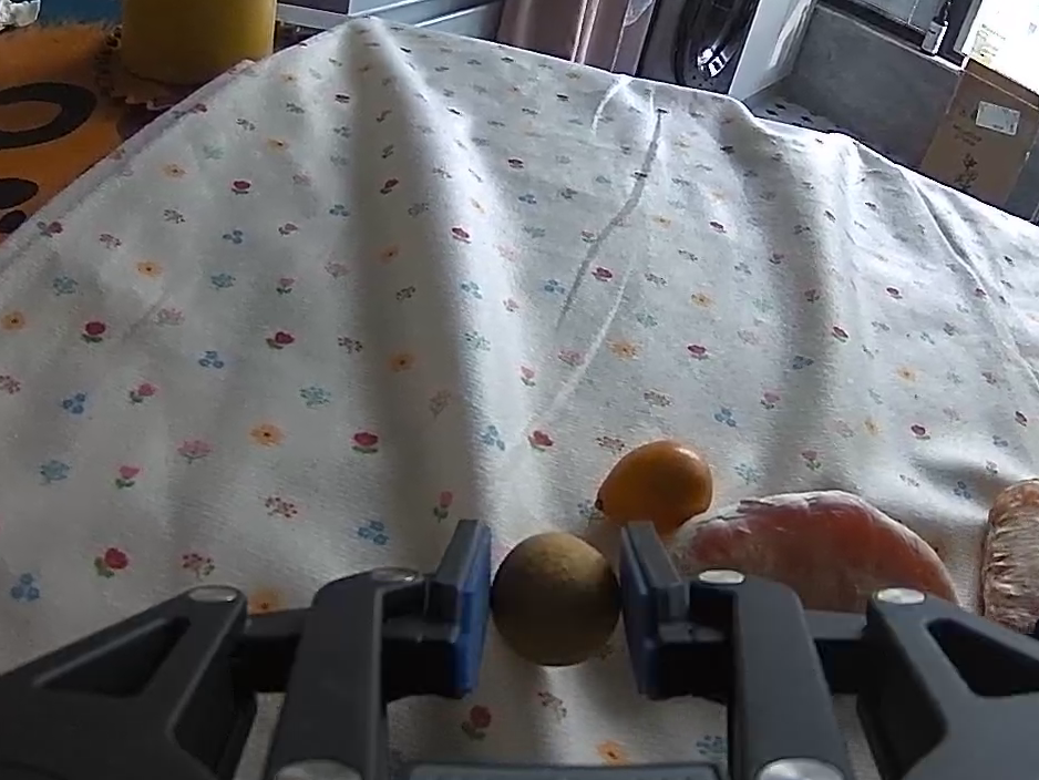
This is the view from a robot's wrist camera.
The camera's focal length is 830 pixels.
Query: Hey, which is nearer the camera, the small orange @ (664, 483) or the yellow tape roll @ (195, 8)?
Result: the small orange
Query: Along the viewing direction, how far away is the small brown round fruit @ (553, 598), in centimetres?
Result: 13.1 centimetres
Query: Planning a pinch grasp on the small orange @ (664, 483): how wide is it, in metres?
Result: 0.028 metres
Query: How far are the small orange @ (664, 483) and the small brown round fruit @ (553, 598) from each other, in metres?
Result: 0.074 metres
